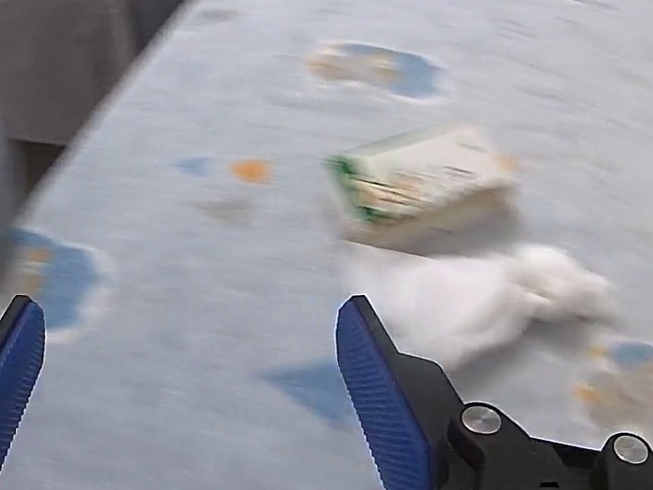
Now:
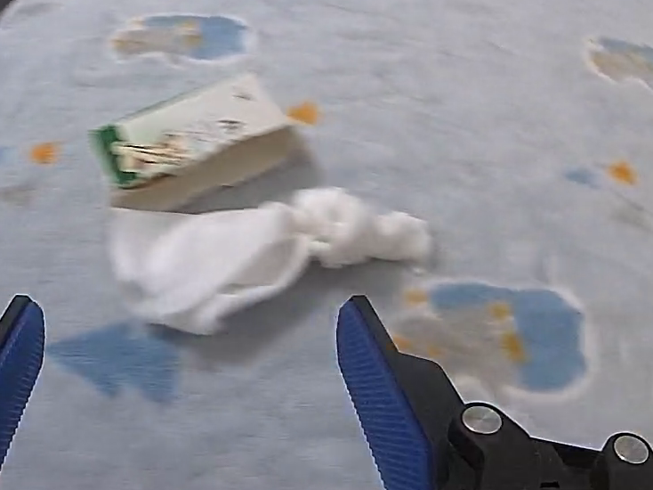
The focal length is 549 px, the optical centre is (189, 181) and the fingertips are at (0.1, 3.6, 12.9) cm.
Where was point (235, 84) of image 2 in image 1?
[462, 133]
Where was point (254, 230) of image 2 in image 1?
[486, 279]
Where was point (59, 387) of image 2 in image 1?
[284, 418]
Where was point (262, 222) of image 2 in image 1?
[492, 272]
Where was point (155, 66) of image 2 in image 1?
[357, 96]
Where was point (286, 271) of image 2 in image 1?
[502, 320]
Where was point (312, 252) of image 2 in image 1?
[534, 306]
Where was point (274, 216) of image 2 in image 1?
[500, 267]
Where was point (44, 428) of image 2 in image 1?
[264, 456]
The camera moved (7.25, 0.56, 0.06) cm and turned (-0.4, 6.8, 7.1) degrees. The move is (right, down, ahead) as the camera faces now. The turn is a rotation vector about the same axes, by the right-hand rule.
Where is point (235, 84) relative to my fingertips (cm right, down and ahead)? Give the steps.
Match in image 1: (462, 133)
Lens distortion: too large to triangulate
Depth: about 24.3 cm
Right of the camera = (x - centre x) * depth / focal length = (235 - 189) * 24.3 / 549 = 2.0 cm
Down from the camera = (y - centre y) * depth / focal length = (84 - 181) * 24.3 / 549 = -4.3 cm
From the fingertips = (right, down, depth) - fingertips = (2.0, -4.3, 24.3) - (0.1, 3.6, 12.9) = (1.9, -7.9, 11.4) cm
Between the fingers? no
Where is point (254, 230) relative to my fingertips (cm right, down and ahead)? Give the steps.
Match in image 1: (486, 279)
Lens distortion: too large to triangulate
Depth: about 19.8 cm
Right of the camera = (x - centre x) * depth / focal length = (254 - 189) * 19.8 / 549 = 2.3 cm
Down from the camera = (y - centre y) * depth / focal length = (230 - 181) * 19.8 / 549 = 1.8 cm
From the fingertips = (right, down, depth) - fingertips = (2.3, 1.8, 19.8) - (0.1, 3.6, 12.9) = (2.2, -1.8, 6.9) cm
Between the fingers? no
